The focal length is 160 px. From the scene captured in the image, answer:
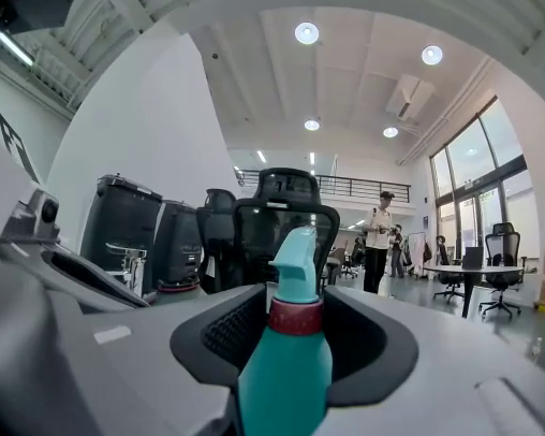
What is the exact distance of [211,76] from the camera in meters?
4.350

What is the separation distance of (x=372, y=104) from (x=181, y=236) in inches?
246.64

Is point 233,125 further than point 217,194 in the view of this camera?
Yes

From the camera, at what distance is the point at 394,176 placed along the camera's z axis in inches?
198.96

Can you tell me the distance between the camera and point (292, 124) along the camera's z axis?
599.5 cm

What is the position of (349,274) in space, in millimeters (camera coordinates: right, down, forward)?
(2314, 1779, 4506)

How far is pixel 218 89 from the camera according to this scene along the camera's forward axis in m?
4.902

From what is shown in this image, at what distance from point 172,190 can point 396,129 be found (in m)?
6.198

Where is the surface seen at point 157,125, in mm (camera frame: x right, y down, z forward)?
(-1484, -1118, 1676)

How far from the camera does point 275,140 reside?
6.193 metres

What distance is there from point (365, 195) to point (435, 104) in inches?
152.53

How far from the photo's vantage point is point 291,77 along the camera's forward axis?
414.2 centimetres

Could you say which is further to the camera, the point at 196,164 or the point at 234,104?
the point at 234,104

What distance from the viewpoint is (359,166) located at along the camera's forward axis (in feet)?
18.263

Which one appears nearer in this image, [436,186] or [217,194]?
[217,194]

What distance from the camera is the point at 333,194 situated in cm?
562.2

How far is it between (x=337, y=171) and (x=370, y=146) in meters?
1.712

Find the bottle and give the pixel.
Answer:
[283,378]
